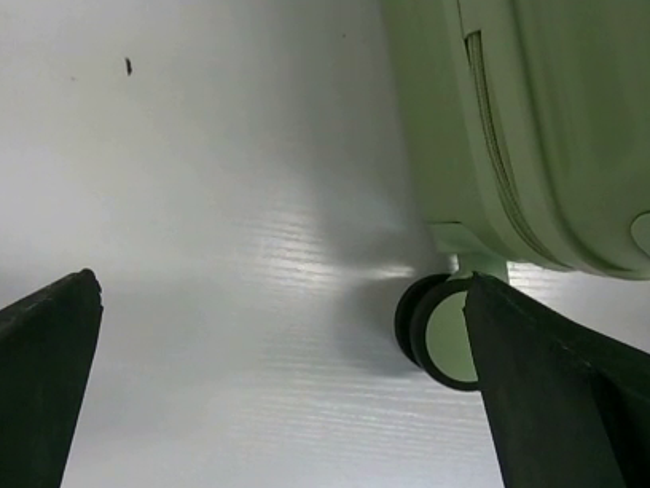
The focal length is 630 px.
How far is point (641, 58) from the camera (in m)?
0.168
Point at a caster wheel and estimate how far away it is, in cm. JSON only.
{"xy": [438, 335], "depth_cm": 30.7}
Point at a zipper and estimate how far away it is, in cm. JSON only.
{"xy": [473, 42], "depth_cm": 23.0}
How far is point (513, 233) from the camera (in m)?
0.238
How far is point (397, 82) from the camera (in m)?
0.357
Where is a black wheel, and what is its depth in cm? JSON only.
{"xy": [399, 324], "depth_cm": 34.1}
